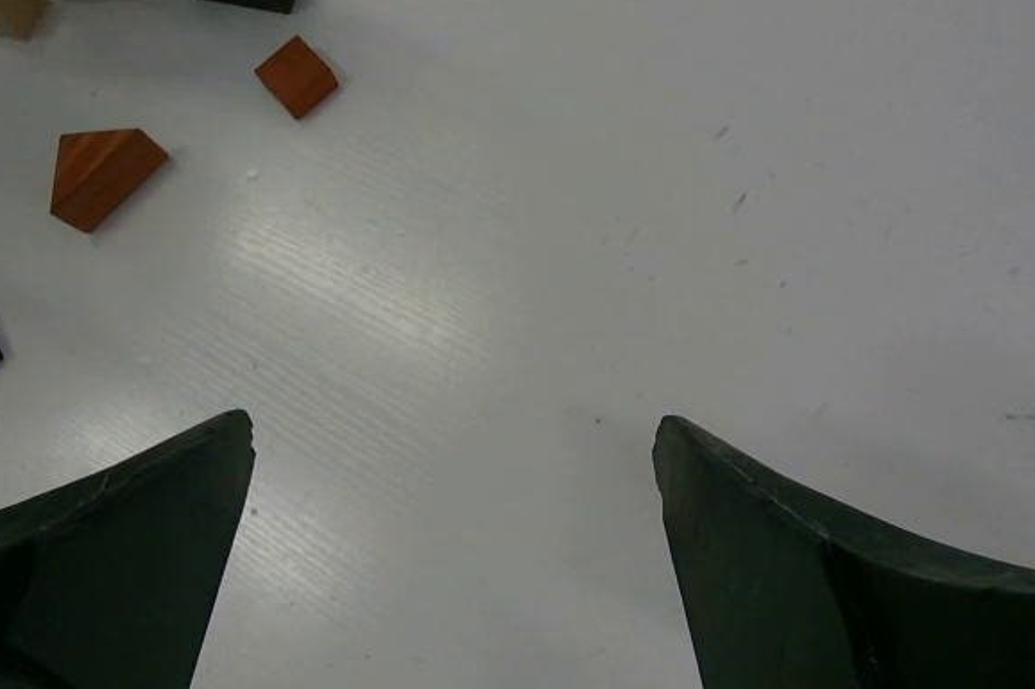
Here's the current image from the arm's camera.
- the reddish-brown cube near (296, 76)_width: 2.9 centimeters
